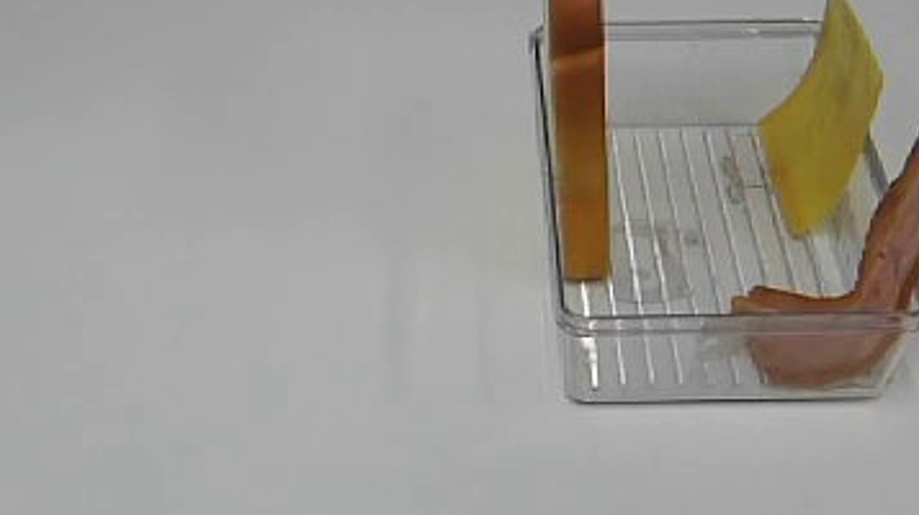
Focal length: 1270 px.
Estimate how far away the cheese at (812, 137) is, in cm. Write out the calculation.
Real span ≈ 8.6 cm
Opposite edges: (780, 210), (864, 25)
Apparent span = √((864 - 780)² + (210 - 25)²) = 203 px
Depth = focal length × real span / apparent span = 1270 × 8.6 / 203 = 53.8 cm
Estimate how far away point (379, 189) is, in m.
0.560
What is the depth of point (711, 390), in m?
0.479
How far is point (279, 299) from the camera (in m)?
0.512
